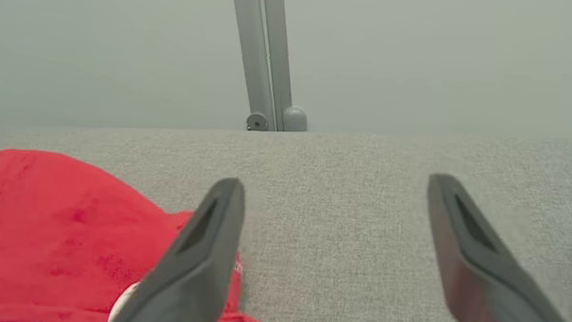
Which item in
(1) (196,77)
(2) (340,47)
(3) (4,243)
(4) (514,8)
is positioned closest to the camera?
(3) (4,243)

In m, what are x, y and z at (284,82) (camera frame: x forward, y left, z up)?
(0.760, 0.001, 0.127)

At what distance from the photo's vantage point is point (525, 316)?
7.0 centimetres

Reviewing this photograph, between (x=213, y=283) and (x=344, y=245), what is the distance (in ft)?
0.757

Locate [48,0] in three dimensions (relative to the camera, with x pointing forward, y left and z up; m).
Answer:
(0.744, 0.370, 0.251)

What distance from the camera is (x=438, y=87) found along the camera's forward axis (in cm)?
71.4

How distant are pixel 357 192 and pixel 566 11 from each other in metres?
0.480

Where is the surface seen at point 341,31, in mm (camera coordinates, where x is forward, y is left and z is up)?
(697, -84, 194)

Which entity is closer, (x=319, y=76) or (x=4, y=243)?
(x=4, y=243)

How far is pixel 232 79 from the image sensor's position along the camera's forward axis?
0.761 metres

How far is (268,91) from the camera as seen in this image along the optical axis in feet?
2.522

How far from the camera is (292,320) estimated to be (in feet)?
0.859

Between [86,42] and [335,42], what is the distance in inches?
15.90

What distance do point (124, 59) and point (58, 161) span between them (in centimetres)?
53.1

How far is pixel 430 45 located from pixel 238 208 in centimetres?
64.7

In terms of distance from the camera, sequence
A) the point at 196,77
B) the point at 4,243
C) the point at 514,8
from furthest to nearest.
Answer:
the point at 196,77
the point at 514,8
the point at 4,243

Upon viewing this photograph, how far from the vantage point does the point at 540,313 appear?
0.231 ft

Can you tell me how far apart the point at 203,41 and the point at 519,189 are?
53.3cm

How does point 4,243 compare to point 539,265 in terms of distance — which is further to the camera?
point 539,265

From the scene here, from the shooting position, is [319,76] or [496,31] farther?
[319,76]

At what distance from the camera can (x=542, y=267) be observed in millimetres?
278

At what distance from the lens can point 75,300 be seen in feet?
0.763

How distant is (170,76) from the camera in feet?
2.551
